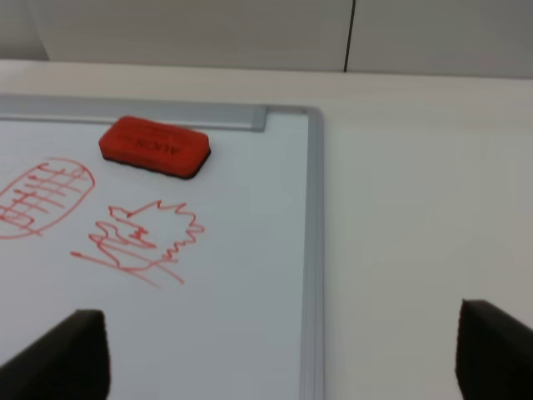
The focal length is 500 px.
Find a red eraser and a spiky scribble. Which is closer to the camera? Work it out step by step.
Red eraser: pixel (156, 147), depth ≈ 50.9 cm
Spiky scribble: pixel (142, 242), depth ≈ 45.2 cm
Depths: 45.2 < 50.9
Closer to the camera: spiky scribble
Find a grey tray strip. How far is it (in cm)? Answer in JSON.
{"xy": [50, 105], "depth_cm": 59.1}
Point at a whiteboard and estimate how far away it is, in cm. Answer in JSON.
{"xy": [314, 251], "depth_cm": 44.2}
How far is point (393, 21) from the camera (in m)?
0.59
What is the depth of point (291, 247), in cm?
44.4
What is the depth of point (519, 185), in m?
0.49
